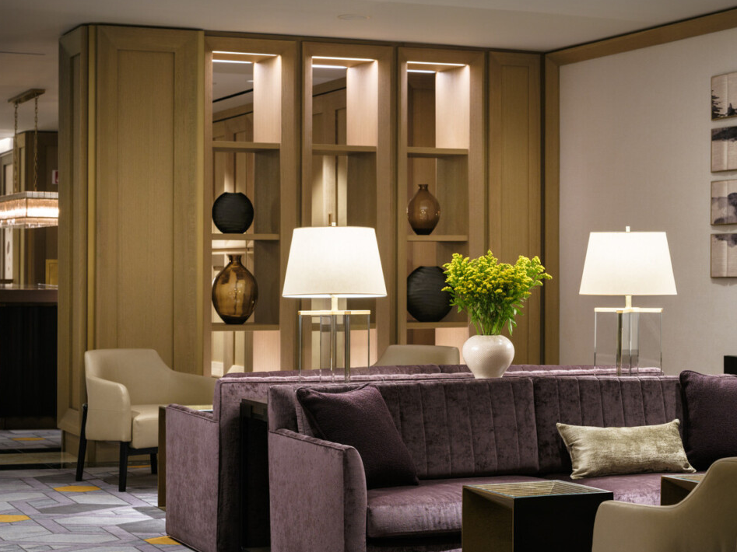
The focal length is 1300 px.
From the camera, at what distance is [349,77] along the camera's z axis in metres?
8.98

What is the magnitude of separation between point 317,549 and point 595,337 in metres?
2.96

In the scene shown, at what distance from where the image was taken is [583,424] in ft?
17.2

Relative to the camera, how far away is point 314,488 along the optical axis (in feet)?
14.7

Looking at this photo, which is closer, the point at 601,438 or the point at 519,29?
the point at 601,438

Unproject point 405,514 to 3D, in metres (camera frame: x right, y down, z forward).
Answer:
(0.13, 0.81, 4.40)

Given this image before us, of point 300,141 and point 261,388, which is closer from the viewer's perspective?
point 261,388

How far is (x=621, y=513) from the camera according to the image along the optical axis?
3.32 m

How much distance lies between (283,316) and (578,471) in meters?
3.75

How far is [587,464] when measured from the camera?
4977mm

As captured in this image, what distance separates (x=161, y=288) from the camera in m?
8.18

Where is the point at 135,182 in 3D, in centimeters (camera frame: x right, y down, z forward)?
(-144, -58, 810)

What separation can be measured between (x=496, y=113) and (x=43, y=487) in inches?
153

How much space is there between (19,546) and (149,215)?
2.95 m

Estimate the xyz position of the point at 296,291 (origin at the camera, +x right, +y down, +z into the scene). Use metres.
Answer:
(-0.30, 0.07, 5.34)

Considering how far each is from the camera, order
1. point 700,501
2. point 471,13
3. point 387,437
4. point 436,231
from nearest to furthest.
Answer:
point 700,501 → point 387,437 → point 471,13 → point 436,231

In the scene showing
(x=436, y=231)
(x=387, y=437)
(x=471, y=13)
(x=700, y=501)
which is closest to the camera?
(x=700, y=501)

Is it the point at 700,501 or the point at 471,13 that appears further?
the point at 471,13

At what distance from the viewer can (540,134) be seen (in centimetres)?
904

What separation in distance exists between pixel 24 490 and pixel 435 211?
3.29 m

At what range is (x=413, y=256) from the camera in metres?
9.56

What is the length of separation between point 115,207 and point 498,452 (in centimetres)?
380

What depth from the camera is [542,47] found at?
28.9 feet
